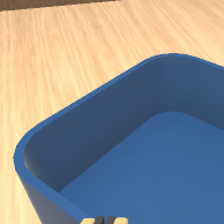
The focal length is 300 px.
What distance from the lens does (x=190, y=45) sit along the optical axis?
431 millimetres

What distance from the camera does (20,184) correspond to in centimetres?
26.1

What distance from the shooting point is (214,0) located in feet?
1.879

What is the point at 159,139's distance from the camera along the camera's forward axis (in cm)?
27.9

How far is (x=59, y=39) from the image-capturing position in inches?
18.53

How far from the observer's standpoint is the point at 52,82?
1.246 ft

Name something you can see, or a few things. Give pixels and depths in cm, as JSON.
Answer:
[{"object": "bin", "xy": [215, 198], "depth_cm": 21.9}]
